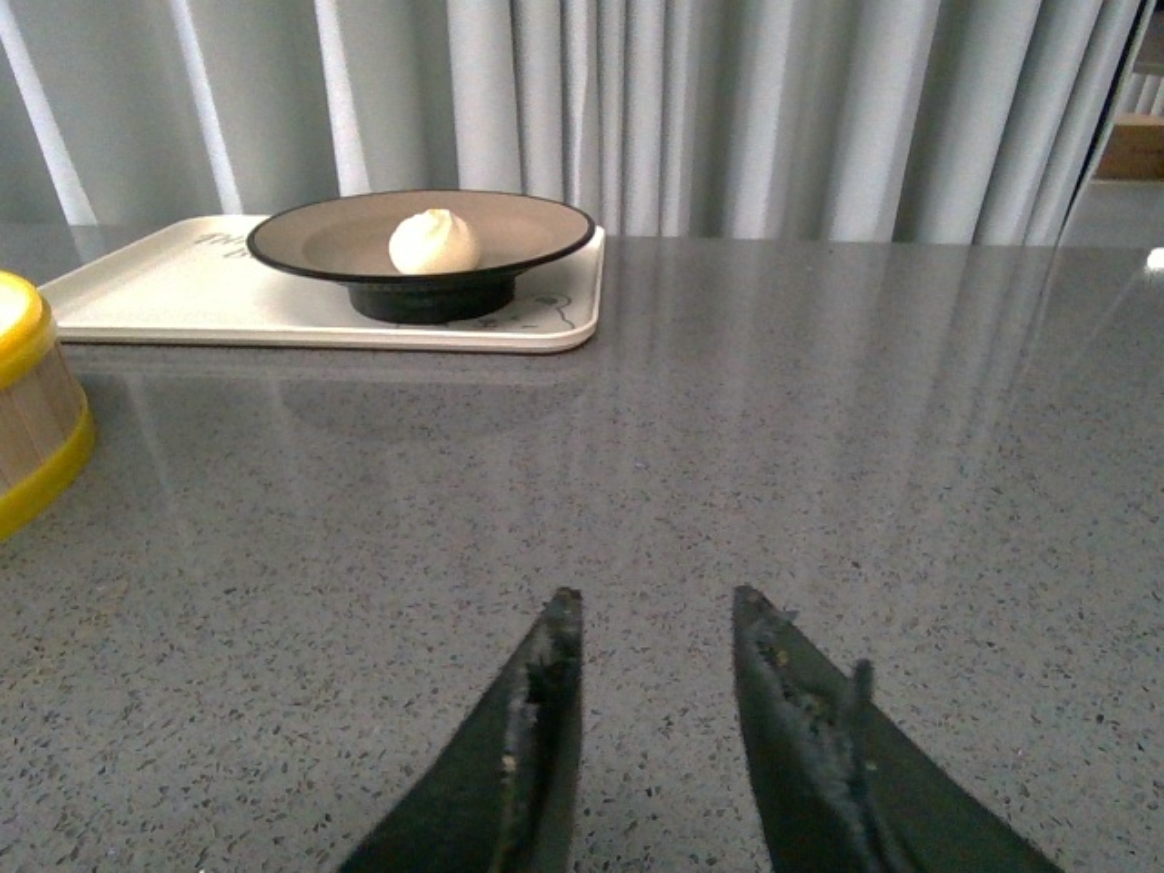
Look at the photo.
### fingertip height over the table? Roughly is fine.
About 103 mm.

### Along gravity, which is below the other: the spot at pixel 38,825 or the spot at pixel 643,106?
The spot at pixel 38,825.

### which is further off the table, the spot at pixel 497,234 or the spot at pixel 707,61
The spot at pixel 707,61.

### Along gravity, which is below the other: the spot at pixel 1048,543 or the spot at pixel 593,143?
The spot at pixel 1048,543.

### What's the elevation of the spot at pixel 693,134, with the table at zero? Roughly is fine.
About 91 mm.

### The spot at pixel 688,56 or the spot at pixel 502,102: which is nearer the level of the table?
The spot at pixel 502,102.

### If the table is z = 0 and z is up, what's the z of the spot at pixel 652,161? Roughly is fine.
About 69 mm.

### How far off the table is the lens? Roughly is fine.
About 172 mm.

